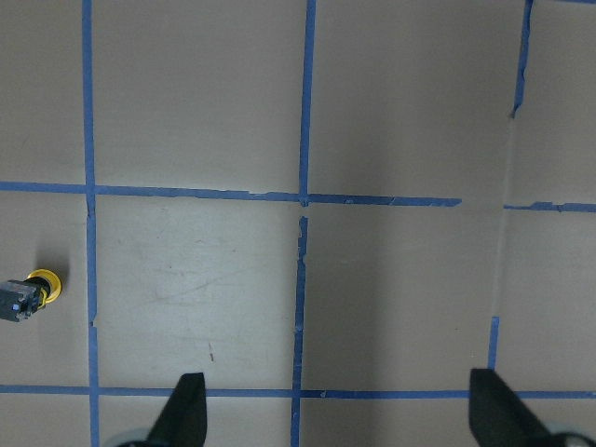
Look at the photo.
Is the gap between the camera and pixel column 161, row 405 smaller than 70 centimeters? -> Yep.
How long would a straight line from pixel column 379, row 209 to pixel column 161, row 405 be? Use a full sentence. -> The segment joining pixel column 379, row 209 and pixel column 161, row 405 has a length of 35.1 centimeters.
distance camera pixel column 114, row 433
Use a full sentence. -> In this image, the depth of pixel column 114, row 433 is roughly 52.1 centimeters.
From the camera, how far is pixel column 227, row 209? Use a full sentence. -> The range from the camera to pixel column 227, row 209 is 49.5 centimeters.
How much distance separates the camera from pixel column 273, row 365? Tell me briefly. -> The depth of pixel column 273, row 365 is 52.1 centimeters.
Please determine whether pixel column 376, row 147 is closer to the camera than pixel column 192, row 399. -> Nope.
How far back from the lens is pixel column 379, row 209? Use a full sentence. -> The estimated depth of pixel column 379, row 209 from the camera is 50.4 centimeters.
